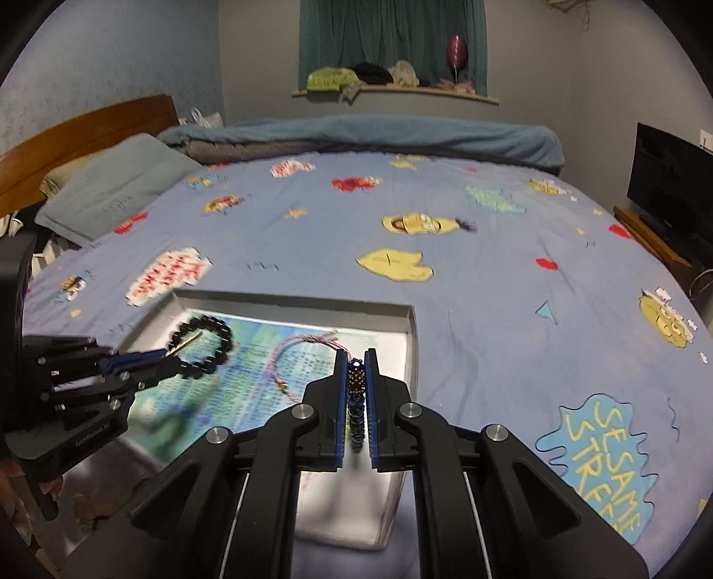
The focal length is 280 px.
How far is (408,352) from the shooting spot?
0.223m

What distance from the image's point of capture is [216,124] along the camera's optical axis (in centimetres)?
155.5

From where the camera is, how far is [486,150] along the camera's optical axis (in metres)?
0.832

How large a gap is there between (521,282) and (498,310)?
7.2 centimetres

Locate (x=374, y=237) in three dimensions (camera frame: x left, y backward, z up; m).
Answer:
(-0.033, -0.418, 0.084)

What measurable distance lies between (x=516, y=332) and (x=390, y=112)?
2.103m

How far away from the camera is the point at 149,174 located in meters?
0.774

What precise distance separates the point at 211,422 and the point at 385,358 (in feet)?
0.530

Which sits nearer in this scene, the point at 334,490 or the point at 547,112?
the point at 334,490

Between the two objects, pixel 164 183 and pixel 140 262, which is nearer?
pixel 140 262

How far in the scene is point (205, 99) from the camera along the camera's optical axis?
5.039ft

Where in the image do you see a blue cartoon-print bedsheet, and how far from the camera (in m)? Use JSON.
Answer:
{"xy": [490, 276], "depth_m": 0.318}

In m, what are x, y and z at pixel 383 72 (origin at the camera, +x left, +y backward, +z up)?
(-0.250, -1.683, 1.771)

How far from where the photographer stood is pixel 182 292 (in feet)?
0.968

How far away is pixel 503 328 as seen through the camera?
24.7 cm

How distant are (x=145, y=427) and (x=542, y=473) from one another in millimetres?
284

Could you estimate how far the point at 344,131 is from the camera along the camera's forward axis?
933 millimetres

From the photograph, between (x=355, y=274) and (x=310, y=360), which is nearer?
(x=310, y=360)
